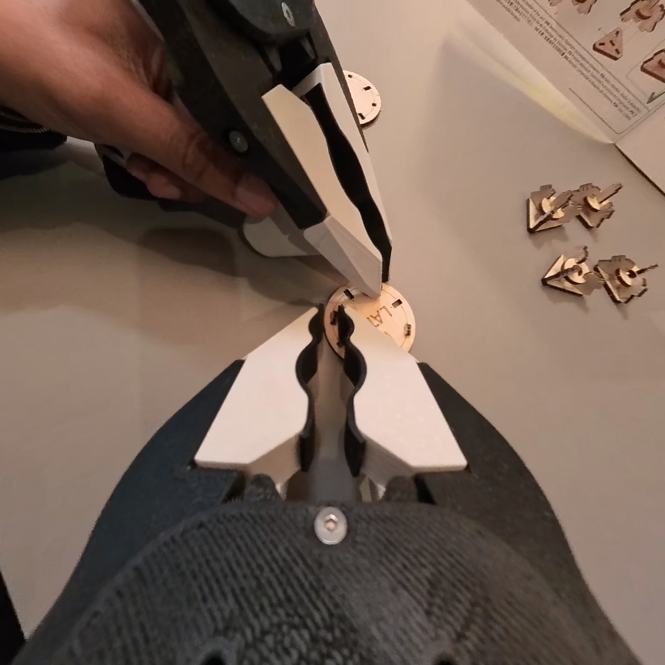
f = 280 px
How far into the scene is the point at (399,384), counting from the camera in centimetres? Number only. 9
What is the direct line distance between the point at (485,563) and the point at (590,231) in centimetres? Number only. 25
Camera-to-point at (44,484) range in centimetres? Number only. 12
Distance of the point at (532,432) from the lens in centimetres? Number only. 16
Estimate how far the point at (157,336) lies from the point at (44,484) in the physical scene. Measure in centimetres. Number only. 7
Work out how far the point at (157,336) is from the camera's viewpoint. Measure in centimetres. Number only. 14
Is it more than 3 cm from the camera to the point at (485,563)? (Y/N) Y.
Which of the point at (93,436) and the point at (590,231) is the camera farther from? point at (590,231)
